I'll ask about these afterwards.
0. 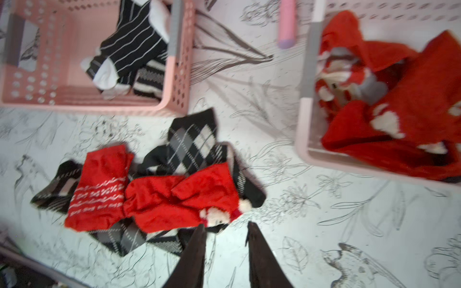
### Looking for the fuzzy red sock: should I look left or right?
Left.

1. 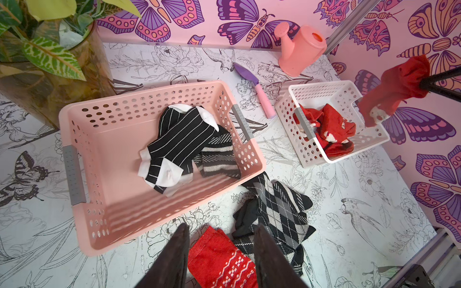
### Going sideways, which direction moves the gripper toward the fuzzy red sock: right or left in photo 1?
Right.

